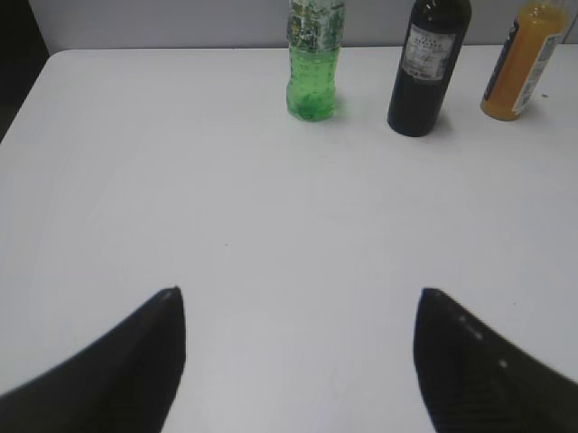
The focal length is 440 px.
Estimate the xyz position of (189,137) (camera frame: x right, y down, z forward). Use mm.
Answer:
(-114, -74, 495)

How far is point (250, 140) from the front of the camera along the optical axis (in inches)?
19.47

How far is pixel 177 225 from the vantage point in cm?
40.4

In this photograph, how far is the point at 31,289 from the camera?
352mm

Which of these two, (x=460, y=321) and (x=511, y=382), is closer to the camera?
(x=511, y=382)

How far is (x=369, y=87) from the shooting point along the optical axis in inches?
22.81

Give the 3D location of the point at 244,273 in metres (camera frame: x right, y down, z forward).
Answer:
(-0.039, 0.058, 0.368)

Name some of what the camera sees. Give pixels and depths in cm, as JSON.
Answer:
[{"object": "wine bottle", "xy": [426, 63], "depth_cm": 44.3}]

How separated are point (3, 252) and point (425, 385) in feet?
1.25

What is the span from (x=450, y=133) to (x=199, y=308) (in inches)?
13.71

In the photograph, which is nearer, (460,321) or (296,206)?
(460,321)

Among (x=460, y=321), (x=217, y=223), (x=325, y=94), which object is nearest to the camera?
(x=460, y=321)

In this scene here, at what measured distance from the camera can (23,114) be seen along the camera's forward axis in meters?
0.51

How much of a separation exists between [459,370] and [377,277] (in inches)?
11.07

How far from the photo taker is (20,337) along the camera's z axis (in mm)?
323

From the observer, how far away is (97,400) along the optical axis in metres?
0.07

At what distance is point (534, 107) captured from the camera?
1.830 feet

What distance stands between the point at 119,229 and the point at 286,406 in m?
0.21
